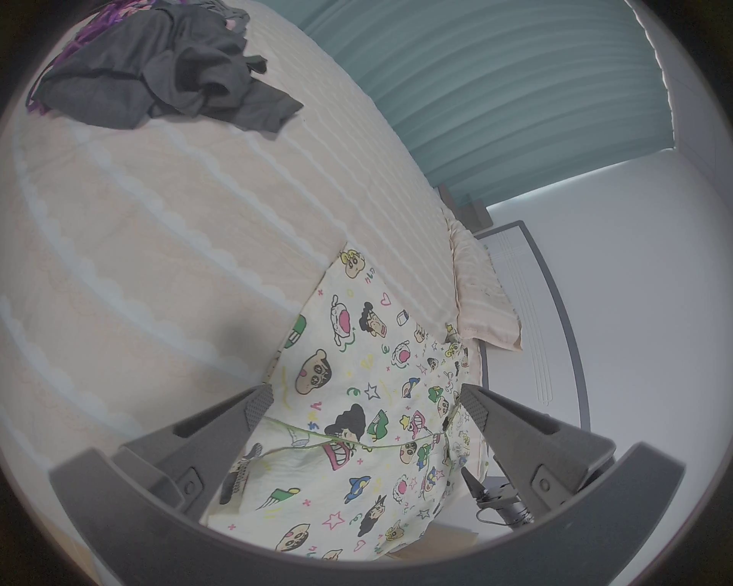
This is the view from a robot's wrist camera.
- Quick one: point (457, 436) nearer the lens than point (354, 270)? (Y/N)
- N
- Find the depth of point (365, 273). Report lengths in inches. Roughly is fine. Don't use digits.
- twelve inches
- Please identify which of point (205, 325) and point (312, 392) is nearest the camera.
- point (205, 325)
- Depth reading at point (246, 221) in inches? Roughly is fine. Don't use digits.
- seven inches
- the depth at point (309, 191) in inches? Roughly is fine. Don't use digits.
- ten inches
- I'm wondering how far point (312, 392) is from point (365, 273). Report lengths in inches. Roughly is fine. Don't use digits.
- seven inches
